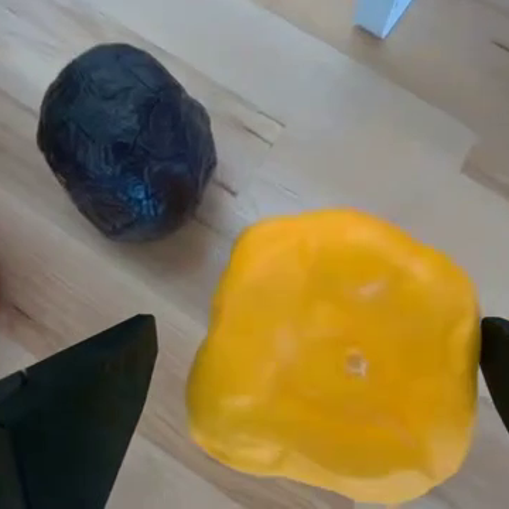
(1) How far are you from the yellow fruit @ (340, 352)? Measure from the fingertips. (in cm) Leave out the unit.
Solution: 1.0
